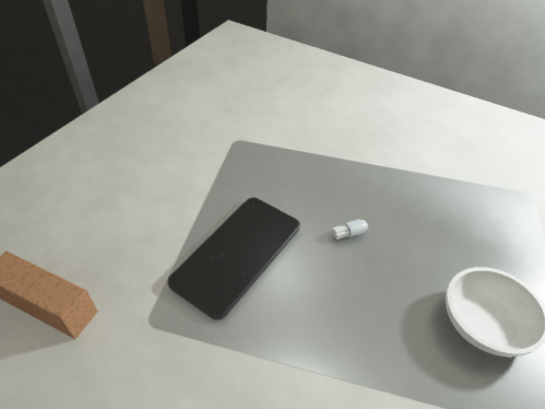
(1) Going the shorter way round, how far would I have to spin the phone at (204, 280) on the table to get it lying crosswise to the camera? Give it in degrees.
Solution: ~56 degrees
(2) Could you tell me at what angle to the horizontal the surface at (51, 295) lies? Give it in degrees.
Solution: ~0 degrees
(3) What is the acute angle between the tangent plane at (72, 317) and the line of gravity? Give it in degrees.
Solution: ~0 degrees
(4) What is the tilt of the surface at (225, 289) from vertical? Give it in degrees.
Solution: ~90 degrees
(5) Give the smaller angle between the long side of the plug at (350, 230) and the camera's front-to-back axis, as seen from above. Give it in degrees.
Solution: ~66 degrees
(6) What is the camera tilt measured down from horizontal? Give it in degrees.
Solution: ~47 degrees
